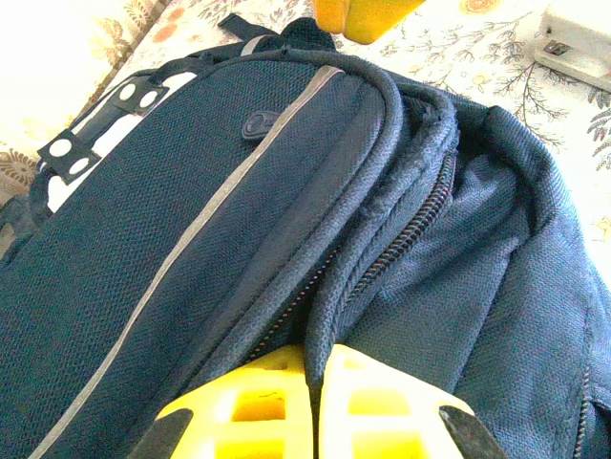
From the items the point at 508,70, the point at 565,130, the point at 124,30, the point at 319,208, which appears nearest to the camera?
the point at 319,208

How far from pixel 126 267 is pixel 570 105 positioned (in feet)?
0.927

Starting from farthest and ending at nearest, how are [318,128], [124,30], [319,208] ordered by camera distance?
[124,30] > [318,128] > [319,208]

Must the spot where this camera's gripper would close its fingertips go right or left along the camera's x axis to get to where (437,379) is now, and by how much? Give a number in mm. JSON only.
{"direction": "right", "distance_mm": 32}

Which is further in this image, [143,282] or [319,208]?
[143,282]

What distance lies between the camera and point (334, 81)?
0.409 feet

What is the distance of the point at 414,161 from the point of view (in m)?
0.096

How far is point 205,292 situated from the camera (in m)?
0.106

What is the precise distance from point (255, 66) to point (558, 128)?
20.6 cm

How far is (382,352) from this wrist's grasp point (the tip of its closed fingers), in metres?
0.020

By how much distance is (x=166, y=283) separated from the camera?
0.110m

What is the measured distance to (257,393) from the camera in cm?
7.2

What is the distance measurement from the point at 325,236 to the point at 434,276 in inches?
1.63

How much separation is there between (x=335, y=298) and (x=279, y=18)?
429mm

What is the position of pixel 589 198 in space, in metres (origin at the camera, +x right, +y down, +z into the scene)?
(0.163, -0.018, 0.214)

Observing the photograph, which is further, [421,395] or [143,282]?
[143,282]

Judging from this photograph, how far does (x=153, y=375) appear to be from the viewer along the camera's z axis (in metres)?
0.102

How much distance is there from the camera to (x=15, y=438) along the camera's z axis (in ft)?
0.360

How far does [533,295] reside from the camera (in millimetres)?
106

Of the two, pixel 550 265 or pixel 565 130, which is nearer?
pixel 550 265

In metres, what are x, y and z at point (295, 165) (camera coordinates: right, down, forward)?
(-0.004, -0.019, 0.112)

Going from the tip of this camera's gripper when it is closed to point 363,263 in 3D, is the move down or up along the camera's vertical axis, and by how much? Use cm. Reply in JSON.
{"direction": "up", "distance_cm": 2.6}

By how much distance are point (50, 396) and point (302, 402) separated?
0.092m

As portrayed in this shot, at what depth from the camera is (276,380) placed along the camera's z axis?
0.074 metres

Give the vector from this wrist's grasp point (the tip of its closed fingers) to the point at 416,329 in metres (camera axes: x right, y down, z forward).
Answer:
(0.028, -0.007, 0.009)

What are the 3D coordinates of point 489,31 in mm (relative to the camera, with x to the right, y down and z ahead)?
(149, -164, 304)

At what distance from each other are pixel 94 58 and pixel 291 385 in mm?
582
